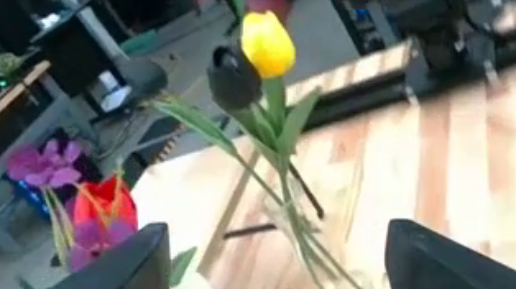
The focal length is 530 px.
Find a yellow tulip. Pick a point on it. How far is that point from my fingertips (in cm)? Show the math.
Where the fingertips would meet: pixel (282, 245), depth: about 11.0 cm
Yellow tulip: pixel (268, 48), depth: about 35.1 cm
Forward = object depth - fingertip depth = 35.1 - 11.0 = 24.1 cm
Right of the fingertips: about 1.3 cm
Down from the fingertips: about -8.8 cm
Distance = sqrt(forward^2 + right^2 + down^2) = sqrt(24.1^2 + 1.3^2 + (-8.8)^2) = 25.7 cm
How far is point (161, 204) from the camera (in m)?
0.610
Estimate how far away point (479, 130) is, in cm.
63.4
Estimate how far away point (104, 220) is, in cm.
27.1
